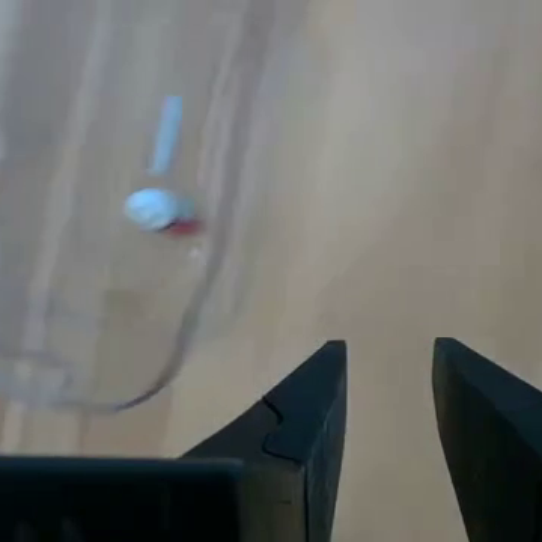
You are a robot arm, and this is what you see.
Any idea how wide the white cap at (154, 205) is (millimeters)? About 27 millimeters
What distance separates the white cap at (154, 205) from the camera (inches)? About 9.3 inches
